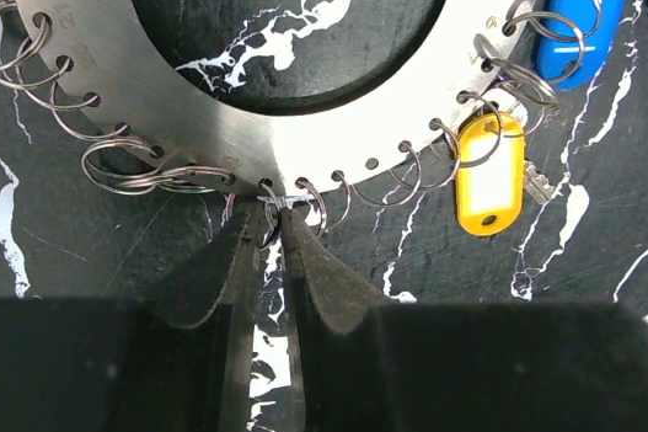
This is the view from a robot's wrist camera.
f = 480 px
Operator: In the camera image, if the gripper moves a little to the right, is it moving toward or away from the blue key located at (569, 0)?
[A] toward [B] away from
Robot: [A]
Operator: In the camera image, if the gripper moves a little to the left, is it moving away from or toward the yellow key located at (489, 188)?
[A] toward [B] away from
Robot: [B]
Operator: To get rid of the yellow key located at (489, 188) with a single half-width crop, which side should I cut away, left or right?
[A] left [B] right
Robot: [B]
